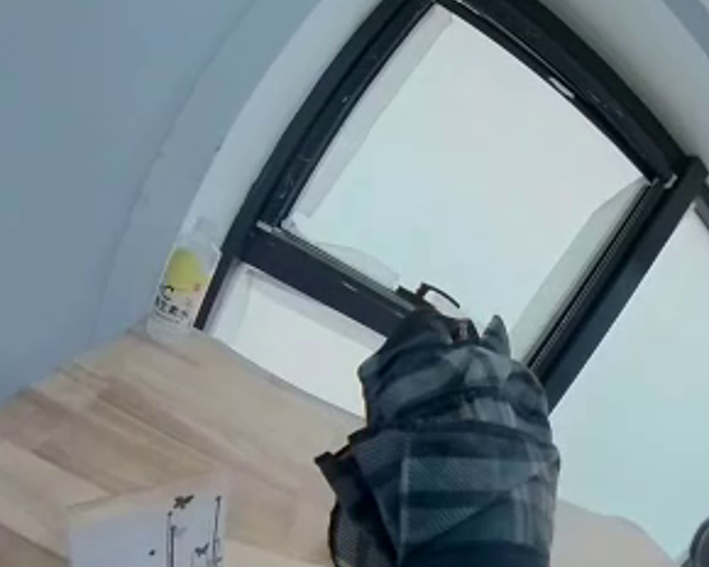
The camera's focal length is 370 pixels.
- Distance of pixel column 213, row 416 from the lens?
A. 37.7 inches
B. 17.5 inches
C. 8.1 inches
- B
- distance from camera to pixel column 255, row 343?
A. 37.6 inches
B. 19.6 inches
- A
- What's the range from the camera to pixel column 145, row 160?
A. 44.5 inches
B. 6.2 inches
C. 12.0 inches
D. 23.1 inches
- D
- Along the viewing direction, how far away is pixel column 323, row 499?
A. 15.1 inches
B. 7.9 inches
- A
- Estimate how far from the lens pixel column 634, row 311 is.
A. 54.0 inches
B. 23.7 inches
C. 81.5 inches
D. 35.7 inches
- D
